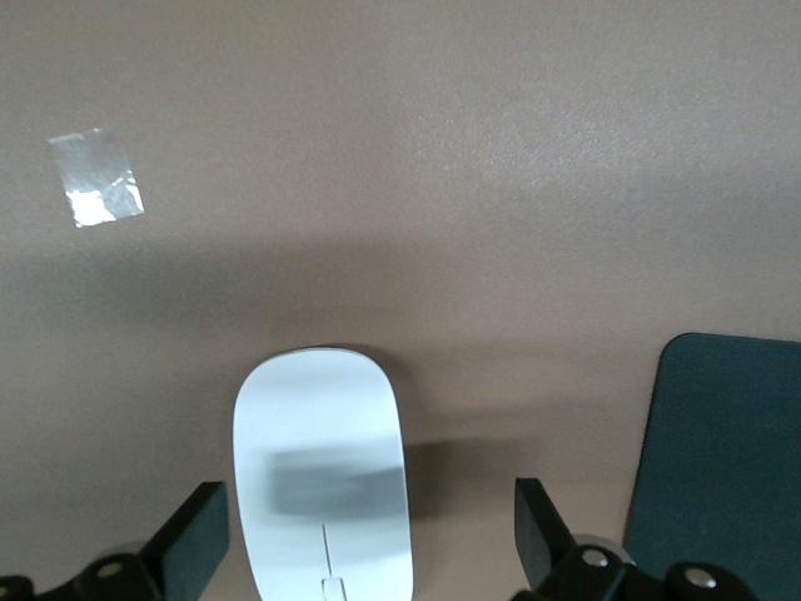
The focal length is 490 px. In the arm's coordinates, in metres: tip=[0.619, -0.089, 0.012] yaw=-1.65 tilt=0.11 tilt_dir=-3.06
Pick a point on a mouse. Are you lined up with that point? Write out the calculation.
Mouse: pixel (327, 470)
Spot straight below the gripper: (374, 481)
Error right in the picture ≈ -0.016 m
Error up in the picture ≈ 0.005 m
Picture right, in the arm's axes = (cos(yaw), sin(yaw)) = (cos(-1.65), sin(-1.65)) = (-0.079, -0.997)
Picture up, in the arm's axes = (-sin(yaw), cos(yaw)) = (0.997, -0.079)
Move = error right * picture right + error up * picture up = -0.016 * (-0.079, -0.997) + 0.005 * (0.997, -0.079) = (0.006, 0.016) m
Target = tip + move = (0.619, -0.089) + (0.006, 0.016) = (0.625, -0.073) m
Length of the move = sqrt(0.006^2 + 0.016^2) = 0.017 m
Lined up (within 0.02 m)? 0.017 < 0.02, so yes
